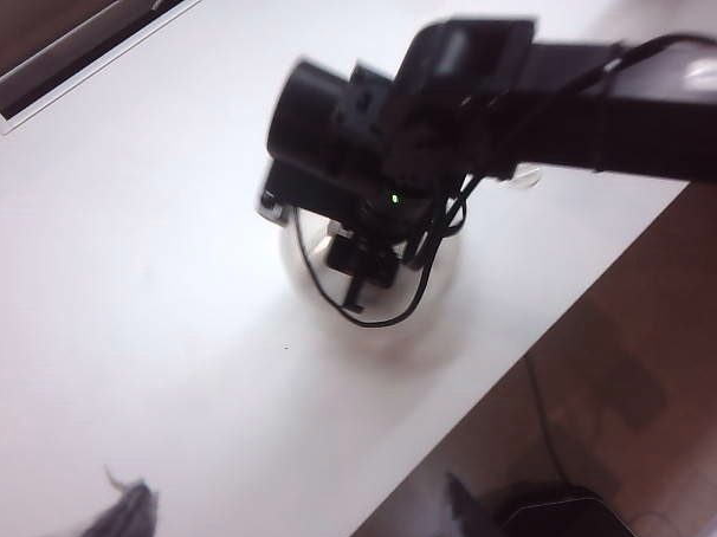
1. For alignment with the box at (445, 278), would you move the gripper left or right?
Options: left | right
right
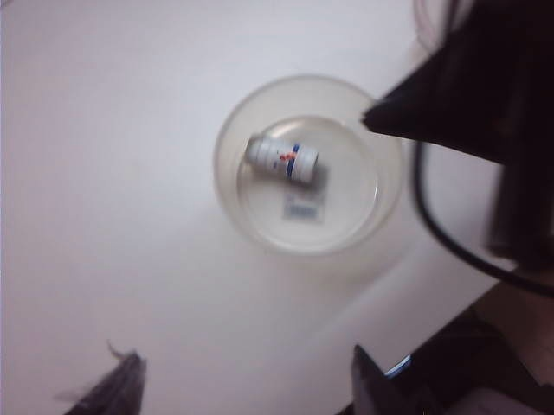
2. For alignment with the box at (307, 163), would you move the gripper left or right?
Options: right | left
right
